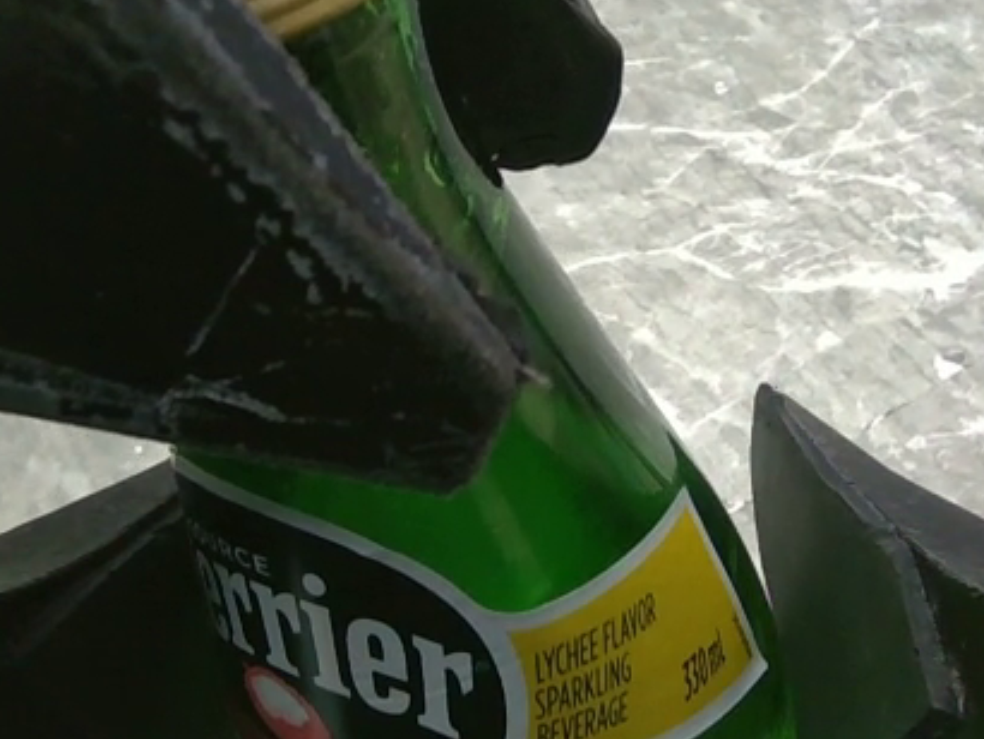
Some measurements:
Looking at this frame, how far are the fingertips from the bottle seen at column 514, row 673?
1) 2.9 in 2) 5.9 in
1
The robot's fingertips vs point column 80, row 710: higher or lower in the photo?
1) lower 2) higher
2
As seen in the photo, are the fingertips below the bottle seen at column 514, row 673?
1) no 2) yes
1
